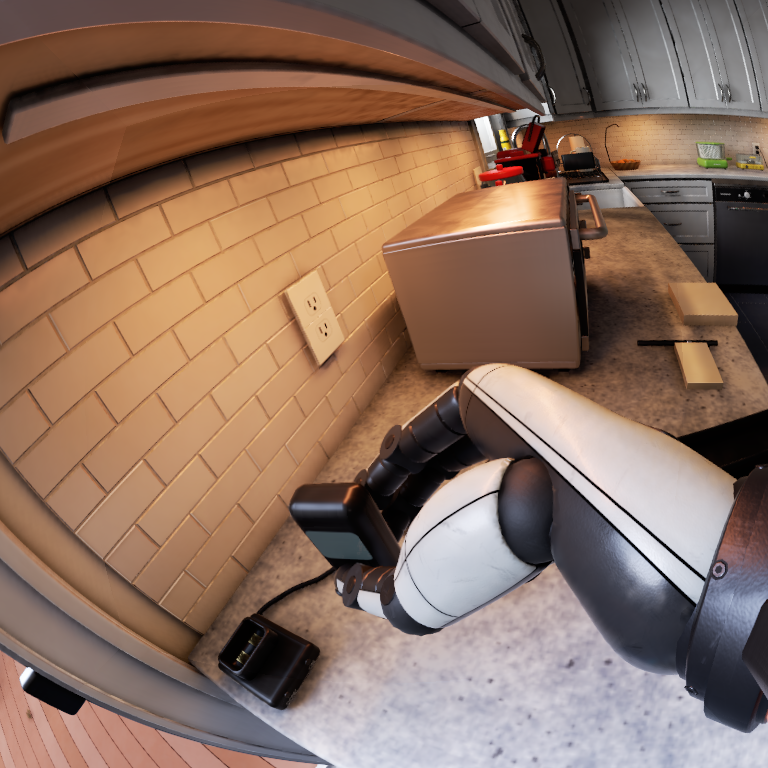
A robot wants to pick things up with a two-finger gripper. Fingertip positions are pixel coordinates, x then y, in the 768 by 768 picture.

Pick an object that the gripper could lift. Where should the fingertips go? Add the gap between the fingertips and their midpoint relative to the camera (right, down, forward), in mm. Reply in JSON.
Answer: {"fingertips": [[243, 692], [284, 622]], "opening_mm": 90, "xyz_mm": [-119, 273, 298]}

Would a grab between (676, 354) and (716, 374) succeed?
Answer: No

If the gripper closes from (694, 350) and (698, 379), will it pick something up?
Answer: No

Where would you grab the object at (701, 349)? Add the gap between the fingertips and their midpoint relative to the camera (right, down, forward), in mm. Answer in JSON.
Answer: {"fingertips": [[674, 366], [717, 361]], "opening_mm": 82, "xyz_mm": [477, -30, 445]}

